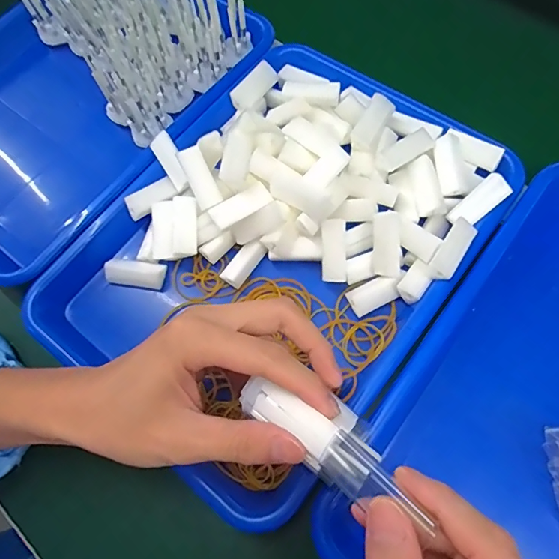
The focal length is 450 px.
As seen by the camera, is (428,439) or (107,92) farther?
(107,92)

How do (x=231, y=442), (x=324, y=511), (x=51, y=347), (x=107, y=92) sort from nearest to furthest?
1. (x=231, y=442)
2. (x=324, y=511)
3. (x=51, y=347)
4. (x=107, y=92)

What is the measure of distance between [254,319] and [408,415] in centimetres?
13.6

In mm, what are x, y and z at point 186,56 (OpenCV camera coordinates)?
(-85, -205, 418)

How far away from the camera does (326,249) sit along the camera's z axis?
0.329 meters

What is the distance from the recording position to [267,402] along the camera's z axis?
229 millimetres

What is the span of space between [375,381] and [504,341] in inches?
4.21

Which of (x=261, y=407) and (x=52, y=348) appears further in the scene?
(x=52, y=348)

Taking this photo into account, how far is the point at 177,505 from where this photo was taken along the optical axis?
322mm

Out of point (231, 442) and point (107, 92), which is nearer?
point (231, 442)

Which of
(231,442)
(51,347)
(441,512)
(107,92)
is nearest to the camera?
(441,512)

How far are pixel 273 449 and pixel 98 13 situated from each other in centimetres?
43.9

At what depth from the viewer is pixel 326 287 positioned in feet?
1.138

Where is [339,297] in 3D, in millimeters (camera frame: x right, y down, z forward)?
(44, 14, 338)

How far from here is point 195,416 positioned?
22.4 centimetres

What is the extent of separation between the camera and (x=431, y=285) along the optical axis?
0.315m

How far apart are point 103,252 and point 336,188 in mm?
191

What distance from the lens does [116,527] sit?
31.2cm

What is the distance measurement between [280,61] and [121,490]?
0.377 meters

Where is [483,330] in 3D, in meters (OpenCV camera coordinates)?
(0.148, 0.037, 0.328)

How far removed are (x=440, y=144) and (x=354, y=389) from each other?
19.7cm

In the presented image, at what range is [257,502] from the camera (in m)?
0.283

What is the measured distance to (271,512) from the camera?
272 mm
